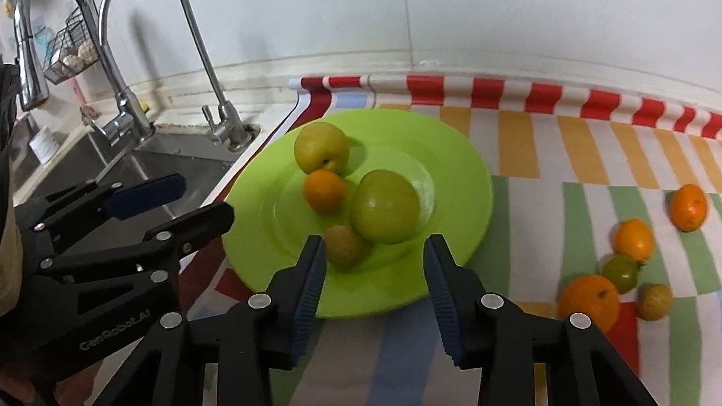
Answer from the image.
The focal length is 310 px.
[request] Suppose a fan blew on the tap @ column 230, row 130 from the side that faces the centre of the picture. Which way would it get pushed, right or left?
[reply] left
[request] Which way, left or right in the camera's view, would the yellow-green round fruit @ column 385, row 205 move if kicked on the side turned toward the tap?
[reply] right
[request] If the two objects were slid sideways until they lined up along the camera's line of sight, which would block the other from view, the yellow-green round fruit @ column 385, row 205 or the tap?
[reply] the yellow-green round fruit
